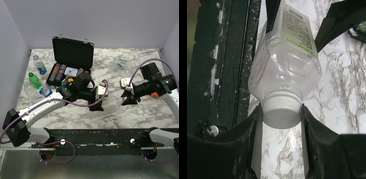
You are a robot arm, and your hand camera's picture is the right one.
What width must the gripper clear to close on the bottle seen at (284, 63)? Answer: Looks like 80 mm.
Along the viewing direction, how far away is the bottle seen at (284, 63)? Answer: The camera is 147 mm from the bottle seen at (284, 63).
